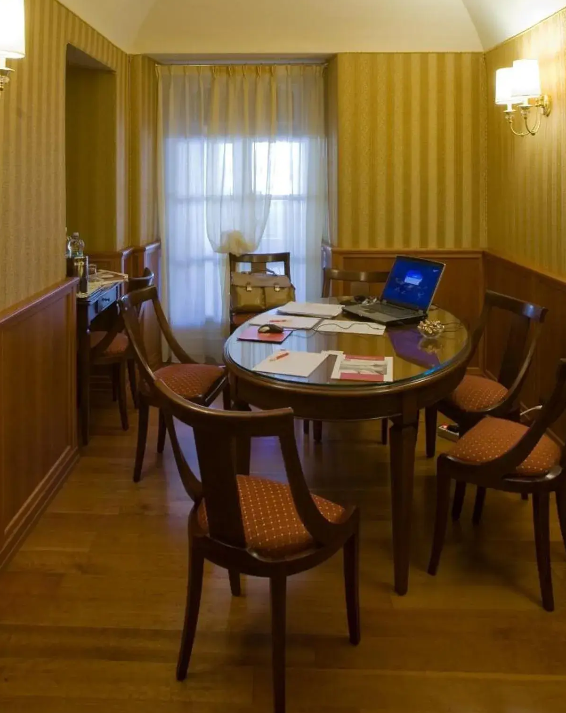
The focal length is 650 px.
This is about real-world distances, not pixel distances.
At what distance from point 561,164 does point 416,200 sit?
144cm

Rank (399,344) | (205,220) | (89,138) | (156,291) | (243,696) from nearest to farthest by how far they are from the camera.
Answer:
(243,696) < (399,344) < (156,291) < (89,138) < (205,220)

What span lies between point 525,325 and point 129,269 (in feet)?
9.32

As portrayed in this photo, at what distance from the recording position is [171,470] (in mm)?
3536

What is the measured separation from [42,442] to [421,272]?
209 cm

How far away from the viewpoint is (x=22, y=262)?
9.17 feet

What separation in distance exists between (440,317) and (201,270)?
261cm

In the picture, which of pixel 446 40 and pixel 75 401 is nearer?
pixel 75 401

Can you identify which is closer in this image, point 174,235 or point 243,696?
point 243,696

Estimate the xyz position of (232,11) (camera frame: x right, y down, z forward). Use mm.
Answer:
(-375, -2602, 4551)

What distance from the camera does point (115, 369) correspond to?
13.5 feet

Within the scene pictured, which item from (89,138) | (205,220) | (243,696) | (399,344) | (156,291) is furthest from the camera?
(205,220)

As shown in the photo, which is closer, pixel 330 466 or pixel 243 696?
pixel 243 696

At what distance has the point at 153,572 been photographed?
2.62 m

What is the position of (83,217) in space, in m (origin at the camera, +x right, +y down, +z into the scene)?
(-1.44, -1.01, 4.50)

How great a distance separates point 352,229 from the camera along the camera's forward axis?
196 inches

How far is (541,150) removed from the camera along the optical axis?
3.88 metres

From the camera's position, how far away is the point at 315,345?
278cm

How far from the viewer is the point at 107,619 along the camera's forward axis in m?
2.34

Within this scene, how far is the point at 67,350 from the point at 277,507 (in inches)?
71.3

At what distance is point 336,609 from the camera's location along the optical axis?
243cm

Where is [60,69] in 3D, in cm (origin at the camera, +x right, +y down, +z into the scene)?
(-118, -152, 322)

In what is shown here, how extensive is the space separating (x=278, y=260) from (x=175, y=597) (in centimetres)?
305
